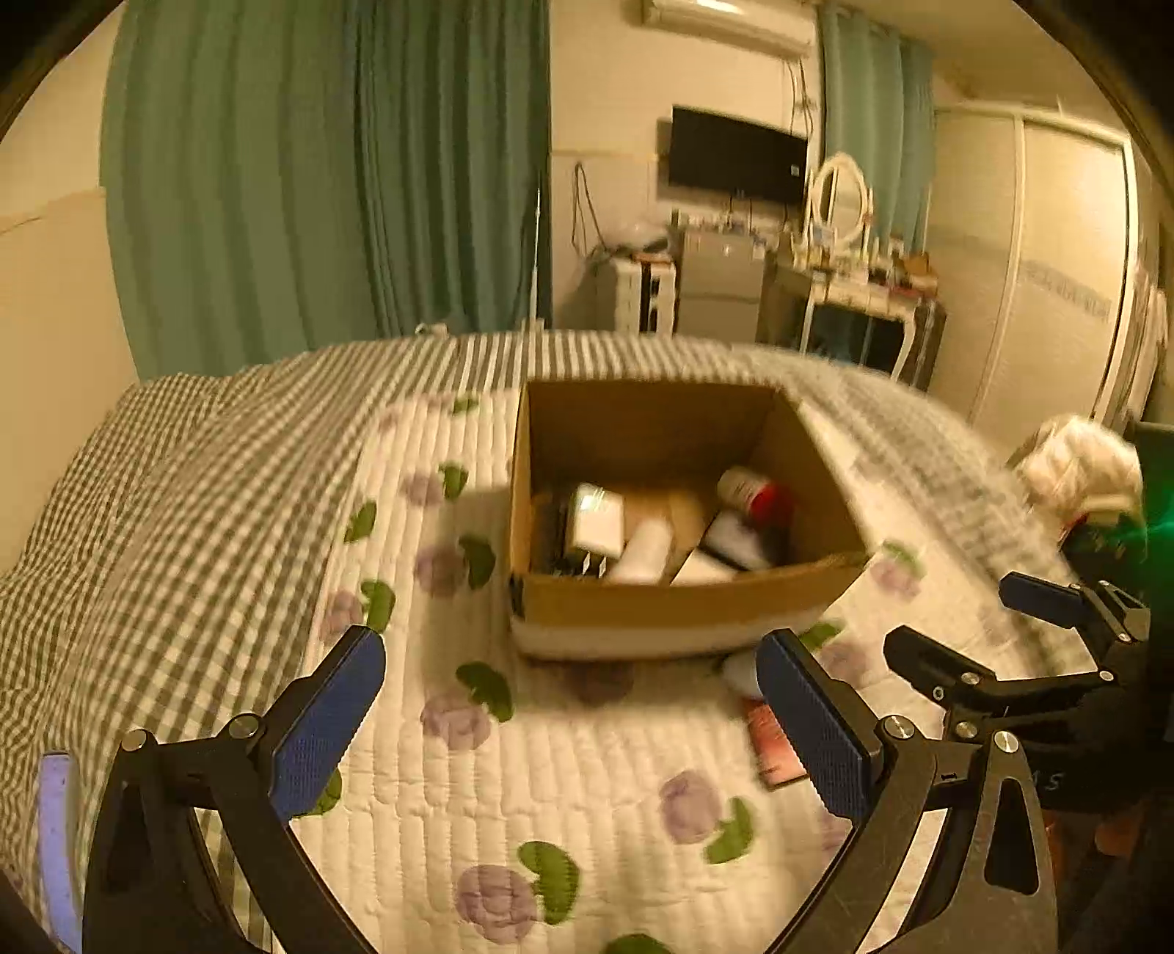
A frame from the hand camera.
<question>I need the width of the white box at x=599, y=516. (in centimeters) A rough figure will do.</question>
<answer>4 cm.</answer>
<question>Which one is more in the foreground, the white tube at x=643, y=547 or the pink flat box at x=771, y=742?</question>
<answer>The pink flat box.</answer>
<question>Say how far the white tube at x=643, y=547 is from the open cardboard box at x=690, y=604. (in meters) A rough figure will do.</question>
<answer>0.10 m.</answer>
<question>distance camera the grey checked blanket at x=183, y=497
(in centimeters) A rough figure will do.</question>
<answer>29 cm.</answer>
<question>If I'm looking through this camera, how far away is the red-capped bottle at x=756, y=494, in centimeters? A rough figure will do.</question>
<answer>33 cm.</answer>
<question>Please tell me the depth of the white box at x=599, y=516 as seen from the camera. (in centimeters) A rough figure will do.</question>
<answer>33 cm.</answer>
